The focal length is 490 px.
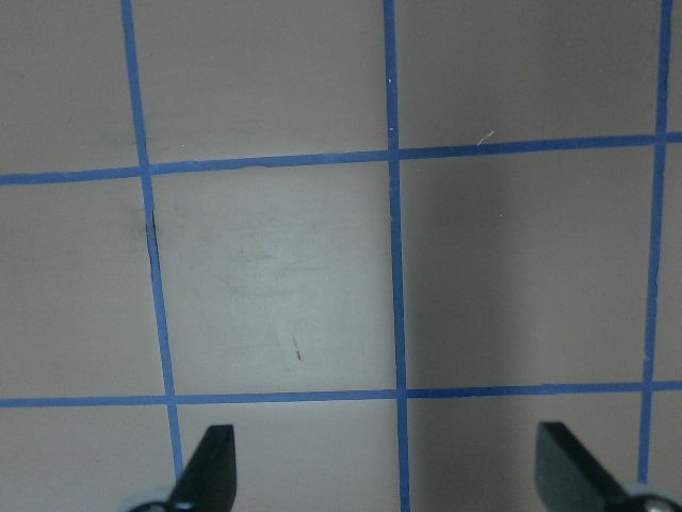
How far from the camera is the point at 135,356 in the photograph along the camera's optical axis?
0.512 metres

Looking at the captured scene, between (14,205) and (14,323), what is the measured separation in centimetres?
12.4

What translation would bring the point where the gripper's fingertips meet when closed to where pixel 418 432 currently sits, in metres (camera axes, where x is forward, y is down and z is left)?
(0.346, 0.123, -0.063)

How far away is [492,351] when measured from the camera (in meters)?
0.487

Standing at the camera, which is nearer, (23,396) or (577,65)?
(577,65)

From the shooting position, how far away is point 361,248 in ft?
1.569

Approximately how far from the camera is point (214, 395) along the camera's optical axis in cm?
51.3

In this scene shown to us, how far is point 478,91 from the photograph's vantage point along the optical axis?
0.447 m

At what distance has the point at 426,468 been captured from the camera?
512mm

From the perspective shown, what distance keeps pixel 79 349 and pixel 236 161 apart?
0.259m

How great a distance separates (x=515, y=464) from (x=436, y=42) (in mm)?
421

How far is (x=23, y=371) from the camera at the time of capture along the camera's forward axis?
523 millimetres

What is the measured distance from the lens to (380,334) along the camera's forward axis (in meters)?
0.491

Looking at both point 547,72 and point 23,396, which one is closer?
point 547,72

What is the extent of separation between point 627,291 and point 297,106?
1.174 ft

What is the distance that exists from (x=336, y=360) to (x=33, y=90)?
0.394 metres

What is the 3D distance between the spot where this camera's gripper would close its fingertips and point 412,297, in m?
0.327

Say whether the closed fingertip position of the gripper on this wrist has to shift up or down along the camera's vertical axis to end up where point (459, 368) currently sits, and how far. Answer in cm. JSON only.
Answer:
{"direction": "down", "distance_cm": 5.4}

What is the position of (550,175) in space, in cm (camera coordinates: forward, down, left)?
(45.6, -7.4, -18.9)

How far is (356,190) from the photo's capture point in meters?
0.469

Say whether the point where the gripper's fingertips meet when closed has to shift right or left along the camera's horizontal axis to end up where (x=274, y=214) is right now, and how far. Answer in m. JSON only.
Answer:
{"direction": "left", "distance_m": 0.081}

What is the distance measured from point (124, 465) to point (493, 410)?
1.307 feet

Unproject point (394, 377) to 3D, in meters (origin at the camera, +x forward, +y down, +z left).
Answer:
(0.498, 0.123, -0.050)

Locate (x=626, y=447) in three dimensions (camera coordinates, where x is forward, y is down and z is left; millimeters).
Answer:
(495, 194, -283)

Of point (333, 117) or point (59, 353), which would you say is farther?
point (59, 353)
